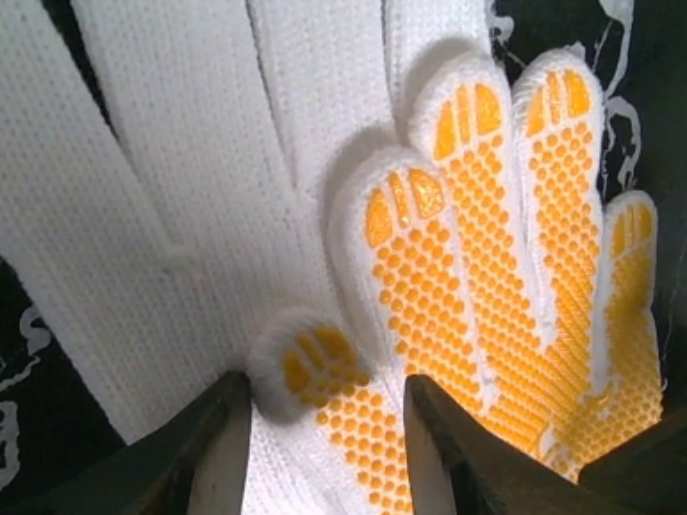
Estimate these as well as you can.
**How far into the scene is the white glove at pixel 129,136, counting from the camera?**
Around 4.9 inches.

**How far from the camera would you say point 550,184 is?**
Around 7.1 inches.

**Depth of point 331,482 from the viewer?**
Around 6.2 inches.

**Guess how far point 684,111 is from the lens.**
Around 9.2 inches.

**The white glove at pixel 129,136 from point 61,259, distance?**
Around 1.0 inches.

**Give me the range from the camera to point 47,59.**
Around 4.4 inches.

**Of point 405,277 and point 61,259, which one is farther from the camera?**
Point 405,277.

**I'd like the distance from the camera to point 115,65.**
Around 4.7 inches.

